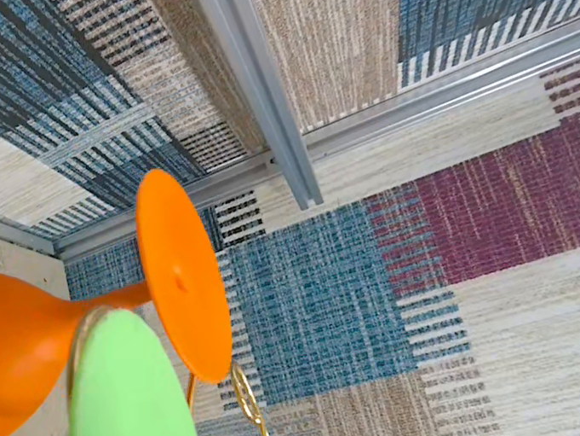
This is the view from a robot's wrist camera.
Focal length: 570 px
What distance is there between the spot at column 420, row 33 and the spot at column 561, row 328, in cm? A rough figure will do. 35 cm
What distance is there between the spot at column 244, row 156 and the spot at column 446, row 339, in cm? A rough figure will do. 34 cm
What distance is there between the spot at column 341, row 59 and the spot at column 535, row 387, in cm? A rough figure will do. 41 cm
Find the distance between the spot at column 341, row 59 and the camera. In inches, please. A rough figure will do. 27 in
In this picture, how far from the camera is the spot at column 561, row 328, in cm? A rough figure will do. 76 cm
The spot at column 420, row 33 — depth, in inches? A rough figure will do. 27 in
